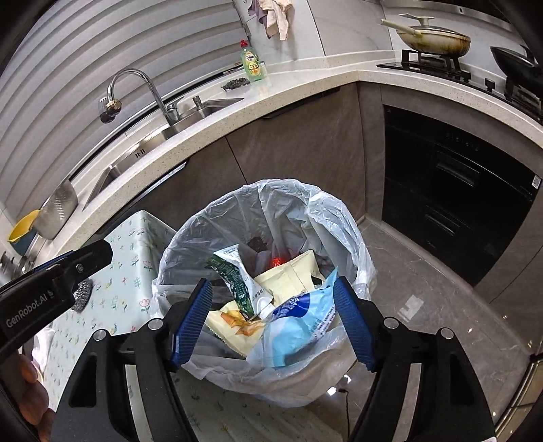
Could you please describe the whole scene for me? This is a kitchen with a light countertop running around a corner above dark cabinets. In the middle is a bin lined with a translucent plastic bag holding crumpled wrappers and packaging. Dark gripper fingers reach in from the lower edge and the left side of the photo.
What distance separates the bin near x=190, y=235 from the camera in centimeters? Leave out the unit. 28.3
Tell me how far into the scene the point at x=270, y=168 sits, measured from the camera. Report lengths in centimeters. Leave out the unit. 58.1
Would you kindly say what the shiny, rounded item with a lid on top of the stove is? A lidded cooking pan
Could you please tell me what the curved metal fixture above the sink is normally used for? Running water for washing
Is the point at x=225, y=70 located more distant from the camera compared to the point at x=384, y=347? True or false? true
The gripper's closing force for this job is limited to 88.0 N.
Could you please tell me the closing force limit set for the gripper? 88.0 N
